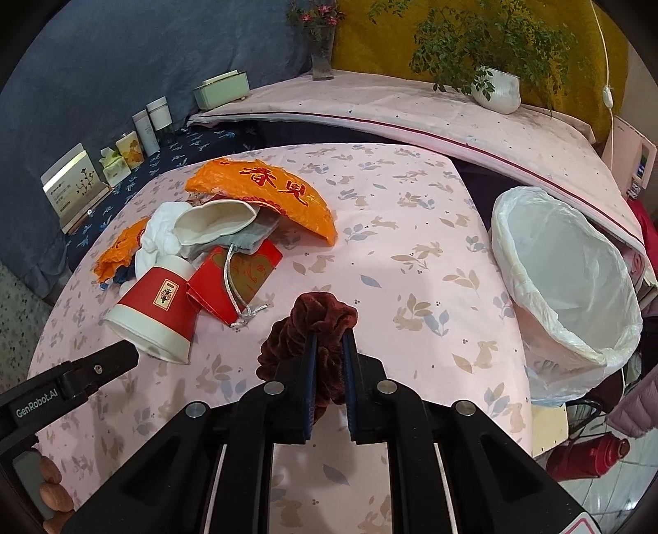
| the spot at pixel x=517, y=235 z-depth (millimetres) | 299 |
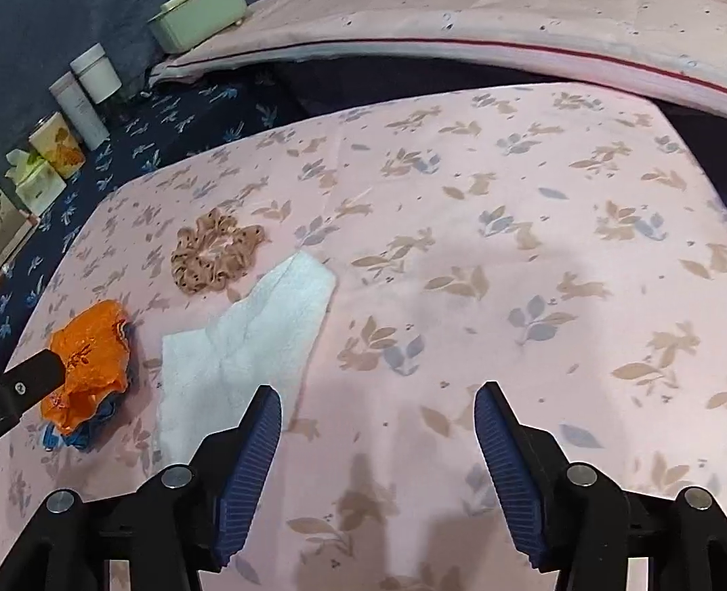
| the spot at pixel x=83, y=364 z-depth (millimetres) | 223 |
